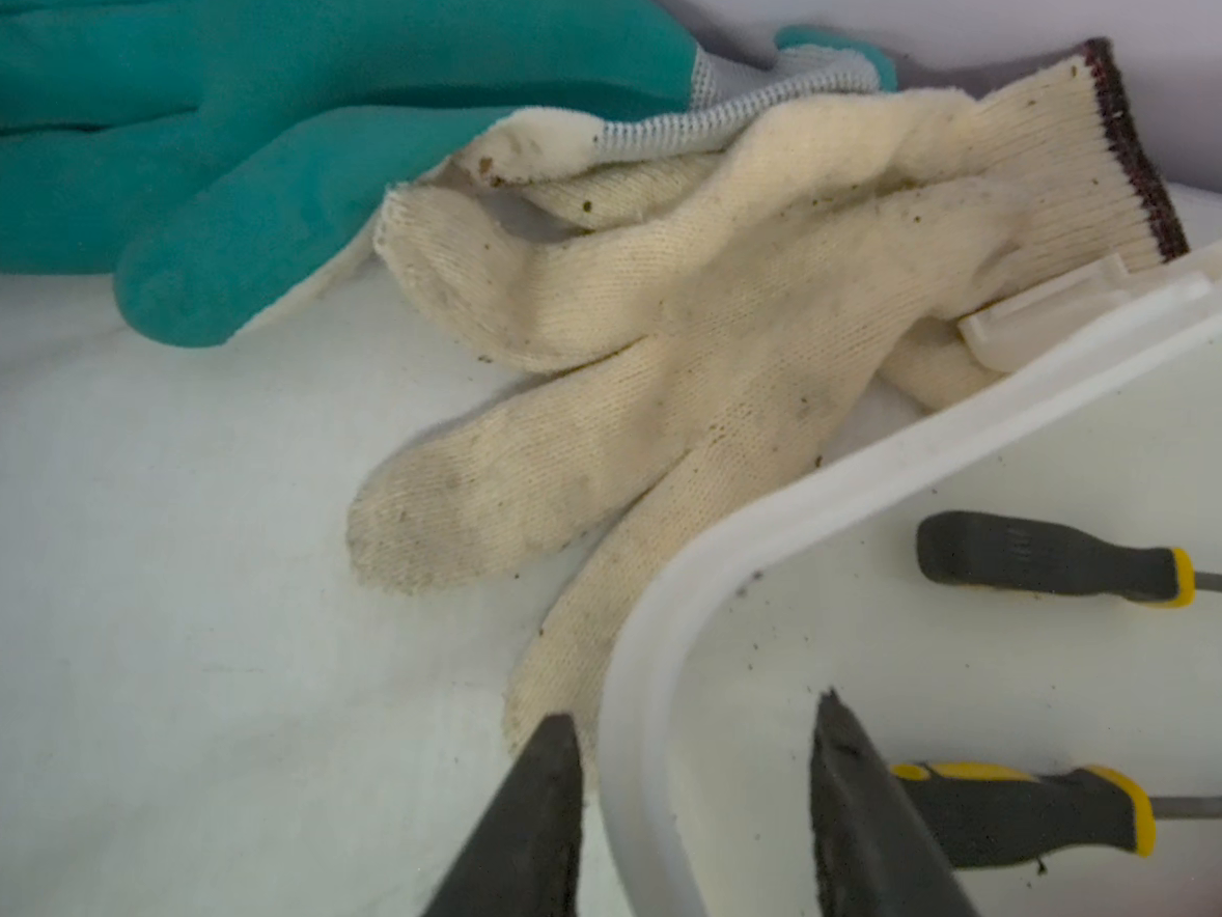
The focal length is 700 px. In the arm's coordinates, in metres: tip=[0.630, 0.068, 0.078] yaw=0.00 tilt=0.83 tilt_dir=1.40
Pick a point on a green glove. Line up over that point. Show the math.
Green glove: pixel (221, 68)
Where the gripper would land: (640, 708)
Error right in the picture ≈ -0.097 m
Error up in the picture ≈ 0.118 m
Picture right, in the arm's axes = (cos(yaw), sin(yaw)) = (cos(0.00), sin(0.00)) = (1.000, 0.000)
Picture up, in the arm's axes = (-sin(yaw), cos(yaw)) = (0.000, 1.000)
Move = error right × picture right + error up × picture up = -0.097 × (1.000, 0.000) + 0.118 × (0.000, 1.000) = (-0.097, 0.118) m
Goal = tip + move = (0.630, 0.068) + (-0.097, 0.118) = (0.533, 0.186) m
Length of the move = √((-0.097)² + 0.118²) = 0.153 m
Lined up to begin with (within 0.02 m)? 0.153 ≥ 0.02, so no
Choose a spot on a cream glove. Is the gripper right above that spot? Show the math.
Cream glove: pixel (706, 327)
Where the gripper would land: (640, 708)
Error right in the picture ≈ 0.011 m
Error up in the picture ≈ 0.076 m
Picture right, in the arm's axes = (cos(yaw), sin(yaw)) = (cos(0.00), sin(0.00)) = (1.000, 0.000)
Picture up, in the arm's axes = (-sin(yaw), cos(yaw)) = (0.000, 1.000)
Move = error right × picture right + error up × picture up = 0.011 × (1.000, 0.000) + 0.076 × (0.000, 1.000) = (0.011, 0.076) m
Goal = tip + move = (0.630, 0.068) + (0.011, 0.076) = (0.641, 0.144) m
Length of the move = √(0.011² + 0.076²) = 0.077 m
Lined up (within 0.02 m)? 0.077 ≥ 0.02, so no
